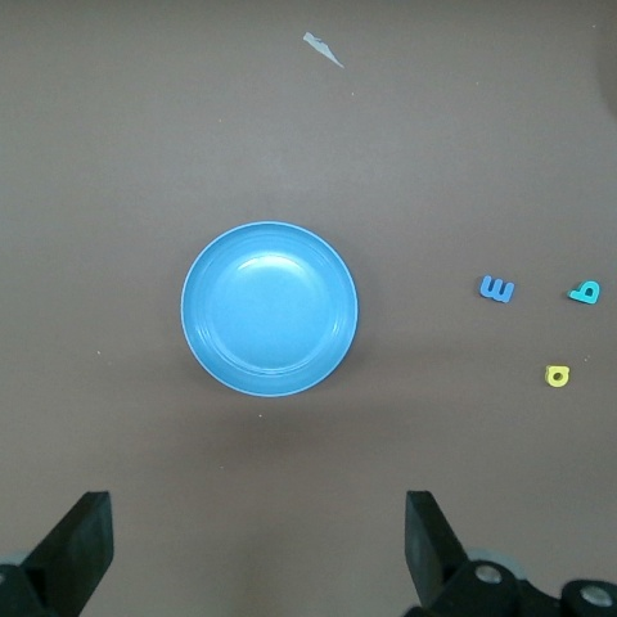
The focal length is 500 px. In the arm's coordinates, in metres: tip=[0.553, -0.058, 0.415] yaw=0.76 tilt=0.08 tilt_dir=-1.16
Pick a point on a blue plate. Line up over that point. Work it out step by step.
Blue plate: at (269, 292)
Going straight down, the gripper lands at: (292, 310)
Gap right in the image ~ -0.027 m
Gap up in the image ~ 0.021 m
Image right, in the arm's axes = (cos(yaw), sin(yaw)) = (cos(0.76), sin(0.76)) = (0.725, 0.689)
Image up, in the arm's axes = (-sin(yaw), cos(yaw)) = (-0.689, 0.725)
Move = gap right * image right + gap up * image up = -0.027 * (0.725, 0.689) + 0.021 * (-0.689, 0.725) = (-0.034, -0.003) m
New position = tip + move = (0.553, -0.058) + (-0.034, -0.003) = (0.519, -0.061) m
Distance to move = sqrt((-0.034)**2 + (-0.003)**2) = 0.034 m
Lined up before moving (within 0.02 m)? 0.034 >= 0.02, so no
